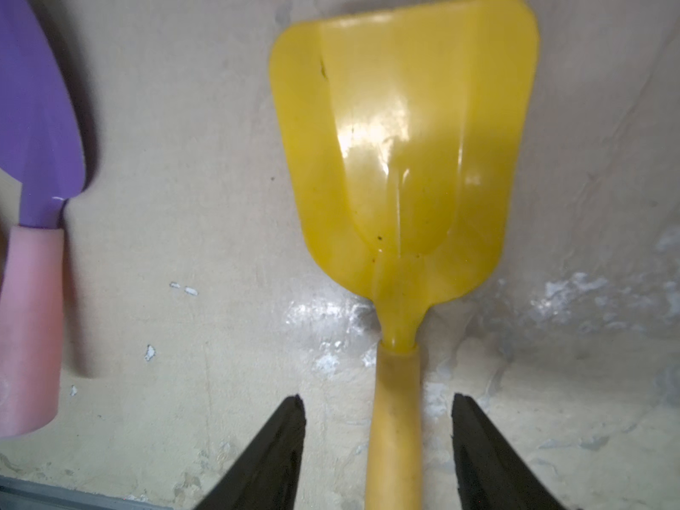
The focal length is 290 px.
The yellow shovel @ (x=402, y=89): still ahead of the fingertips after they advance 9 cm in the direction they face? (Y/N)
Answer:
N
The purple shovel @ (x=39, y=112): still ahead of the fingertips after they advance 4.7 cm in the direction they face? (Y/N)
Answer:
Y
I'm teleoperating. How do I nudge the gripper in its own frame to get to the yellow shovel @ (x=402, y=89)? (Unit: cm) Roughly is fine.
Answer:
Move the gripper 1 cm right, 9 cm up and 4 cm forward.
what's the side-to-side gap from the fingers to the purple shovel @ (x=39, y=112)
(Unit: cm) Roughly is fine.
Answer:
It comes to 16 cm left.
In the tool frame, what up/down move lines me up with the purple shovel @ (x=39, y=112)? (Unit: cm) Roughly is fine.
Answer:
Move 8 cm up.
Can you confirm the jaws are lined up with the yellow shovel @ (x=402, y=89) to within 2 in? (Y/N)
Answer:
N
